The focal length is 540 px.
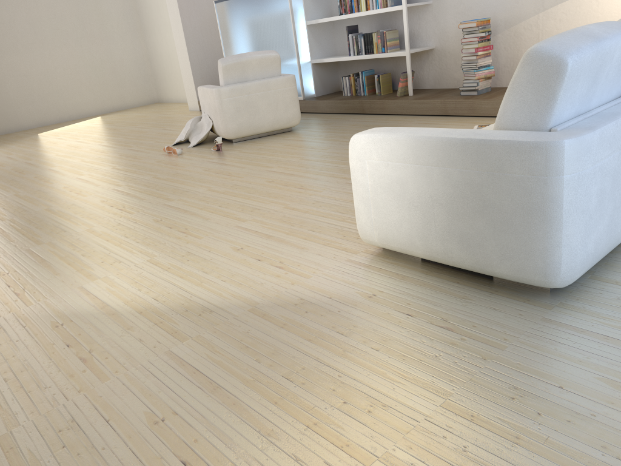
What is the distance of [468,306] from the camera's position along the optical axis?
1889 millimetres

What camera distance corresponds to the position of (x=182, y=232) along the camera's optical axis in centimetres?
310

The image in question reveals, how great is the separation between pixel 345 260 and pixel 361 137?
0.56m

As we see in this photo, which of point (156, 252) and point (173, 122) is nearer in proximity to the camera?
point (156, 252)

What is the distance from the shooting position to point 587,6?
4.73 metres

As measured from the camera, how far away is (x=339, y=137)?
16.8 ft

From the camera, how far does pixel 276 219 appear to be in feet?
10.1

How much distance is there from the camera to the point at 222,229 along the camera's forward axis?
305 cm

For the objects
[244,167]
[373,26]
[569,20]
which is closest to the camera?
[244,167]

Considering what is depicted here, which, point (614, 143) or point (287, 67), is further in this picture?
point (287, 67)

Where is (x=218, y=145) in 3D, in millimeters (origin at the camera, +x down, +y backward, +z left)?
(-856, -5253, 903)

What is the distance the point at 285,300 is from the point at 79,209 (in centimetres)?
242

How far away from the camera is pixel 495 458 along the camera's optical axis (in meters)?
1.24

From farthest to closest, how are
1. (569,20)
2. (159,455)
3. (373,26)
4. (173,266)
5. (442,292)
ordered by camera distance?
(373,26) > (569,20) > (173,266) > (442,292) > (159,455)

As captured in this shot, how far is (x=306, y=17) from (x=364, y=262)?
5.21m

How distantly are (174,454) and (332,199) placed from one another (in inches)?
82.9

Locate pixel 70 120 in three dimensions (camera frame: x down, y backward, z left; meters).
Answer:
(-2.18, -10.44, 4.66)

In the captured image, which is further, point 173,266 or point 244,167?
point 244,167

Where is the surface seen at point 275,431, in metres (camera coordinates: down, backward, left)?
(0.53, -1.43, 0.09)

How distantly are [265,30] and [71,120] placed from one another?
534cm

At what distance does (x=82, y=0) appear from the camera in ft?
33.5

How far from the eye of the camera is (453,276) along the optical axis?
211 cm

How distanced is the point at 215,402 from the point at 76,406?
1.48ft
